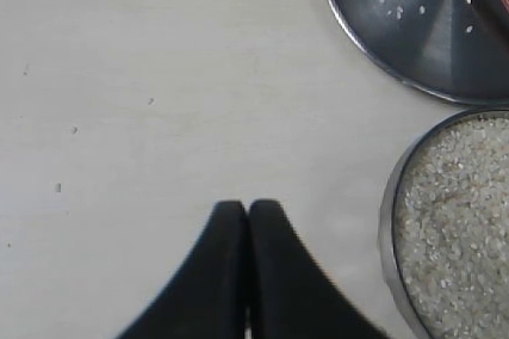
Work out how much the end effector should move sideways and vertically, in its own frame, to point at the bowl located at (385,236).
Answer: You'd move 7.0 centimetres to the right and 9.9 centimetres down.
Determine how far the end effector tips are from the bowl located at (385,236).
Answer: I'd put it at 19.0 centimetres.
